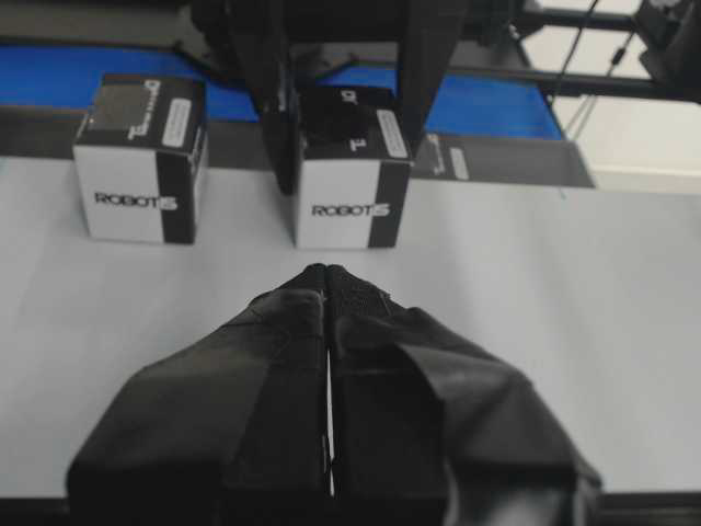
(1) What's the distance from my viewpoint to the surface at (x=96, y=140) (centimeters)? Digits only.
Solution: 29.1
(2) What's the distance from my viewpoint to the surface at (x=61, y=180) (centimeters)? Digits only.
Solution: 35.5
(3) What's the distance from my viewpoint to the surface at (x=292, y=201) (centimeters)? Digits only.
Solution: 35.1
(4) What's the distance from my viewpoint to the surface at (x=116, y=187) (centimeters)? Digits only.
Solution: 30.4
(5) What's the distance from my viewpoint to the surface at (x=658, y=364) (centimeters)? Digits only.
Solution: 31.1
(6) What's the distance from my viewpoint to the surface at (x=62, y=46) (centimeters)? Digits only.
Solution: 67.0
